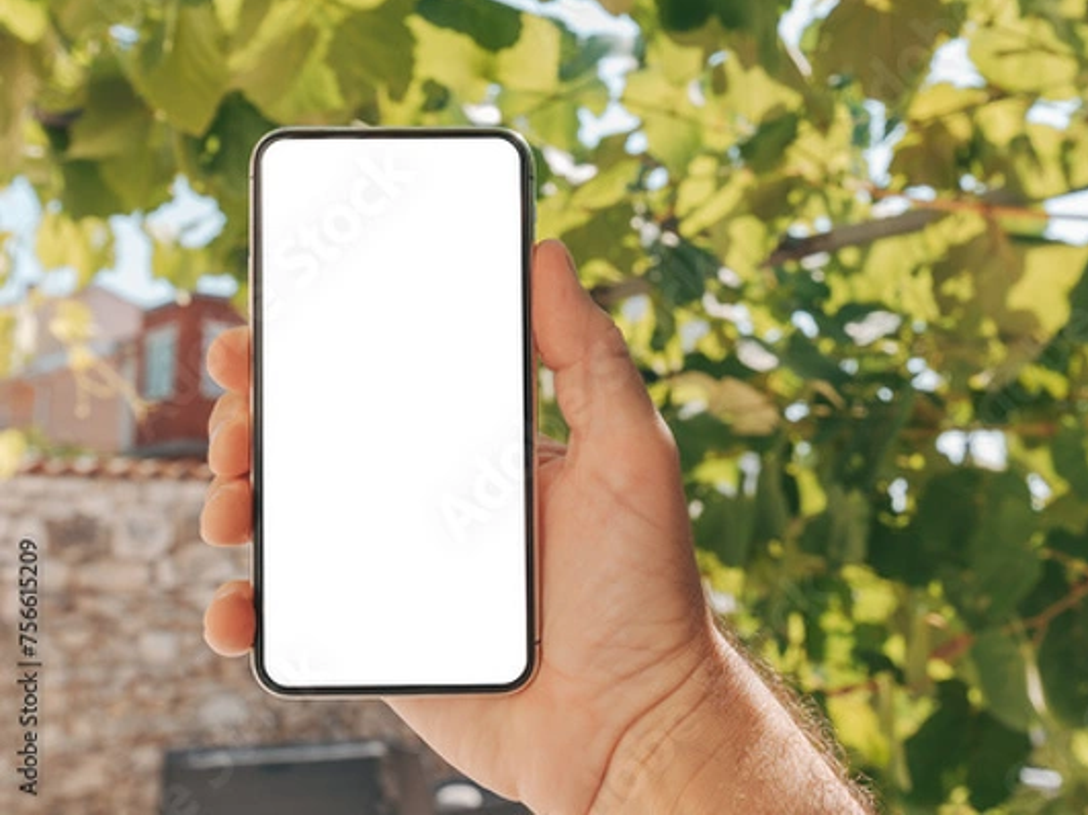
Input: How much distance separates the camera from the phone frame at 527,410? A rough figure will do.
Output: 0.56 m.
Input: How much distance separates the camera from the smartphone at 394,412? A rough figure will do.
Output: 0.57 m.
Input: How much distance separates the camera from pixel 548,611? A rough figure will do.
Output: 0.56 m.
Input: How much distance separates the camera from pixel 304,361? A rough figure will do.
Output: 0.57 m.
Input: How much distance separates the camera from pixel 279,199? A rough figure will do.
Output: 0.57 m.
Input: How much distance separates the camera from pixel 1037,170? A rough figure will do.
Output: 0.78 m.
